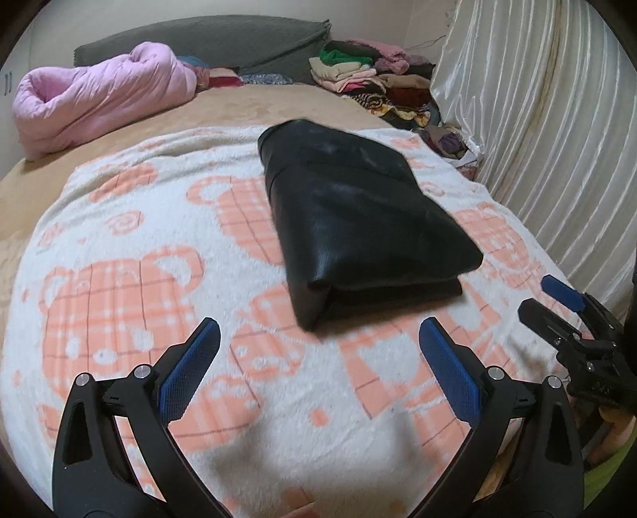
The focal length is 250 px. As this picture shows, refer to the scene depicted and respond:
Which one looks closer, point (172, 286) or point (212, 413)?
point (212, 413)

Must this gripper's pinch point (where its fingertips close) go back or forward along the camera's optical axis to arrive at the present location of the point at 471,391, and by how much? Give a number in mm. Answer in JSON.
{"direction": "back", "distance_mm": 72}

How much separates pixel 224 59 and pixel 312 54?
27.56 inches

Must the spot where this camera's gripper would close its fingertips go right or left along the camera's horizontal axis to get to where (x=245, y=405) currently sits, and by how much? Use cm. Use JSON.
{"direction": "left", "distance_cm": 5.5}

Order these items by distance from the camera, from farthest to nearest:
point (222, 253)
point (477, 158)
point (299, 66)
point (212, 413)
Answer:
1. point (299, 66)
2. point (477, 158)
3. point (222, 253)
4. point (212, 413)

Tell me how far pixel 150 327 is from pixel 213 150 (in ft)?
1.277

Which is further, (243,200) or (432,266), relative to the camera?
(243,200)

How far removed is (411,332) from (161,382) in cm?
22.6

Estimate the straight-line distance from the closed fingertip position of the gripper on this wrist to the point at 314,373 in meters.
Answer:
0.083

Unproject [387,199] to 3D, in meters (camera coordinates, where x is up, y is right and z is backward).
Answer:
(0.053, 0.068, -0.230)

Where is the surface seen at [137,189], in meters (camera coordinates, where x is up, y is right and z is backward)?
(0.109, -0.306, -0.321)

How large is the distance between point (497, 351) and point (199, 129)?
72.3 centimetres

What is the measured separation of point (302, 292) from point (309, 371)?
0.224 ft

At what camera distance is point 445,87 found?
1387mm

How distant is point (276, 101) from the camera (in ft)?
3.071

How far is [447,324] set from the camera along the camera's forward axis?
24.0cm

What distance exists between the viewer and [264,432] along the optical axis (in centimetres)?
14.2

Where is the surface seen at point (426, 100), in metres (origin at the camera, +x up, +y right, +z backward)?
(1.235, 0.875, -1.544)

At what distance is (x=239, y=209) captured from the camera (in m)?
0.326

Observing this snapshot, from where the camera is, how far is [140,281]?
0.698ft

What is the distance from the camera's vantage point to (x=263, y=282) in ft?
0.810

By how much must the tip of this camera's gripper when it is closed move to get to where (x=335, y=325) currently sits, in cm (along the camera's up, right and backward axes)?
(-3.2, 1.7, -9.1)

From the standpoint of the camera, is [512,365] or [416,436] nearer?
[416,436]

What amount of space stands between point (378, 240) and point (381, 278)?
0.031 m

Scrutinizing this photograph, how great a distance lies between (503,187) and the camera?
1.271 m

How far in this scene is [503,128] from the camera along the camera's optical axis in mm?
1125

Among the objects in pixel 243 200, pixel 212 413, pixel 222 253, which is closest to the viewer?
pixel 212 413
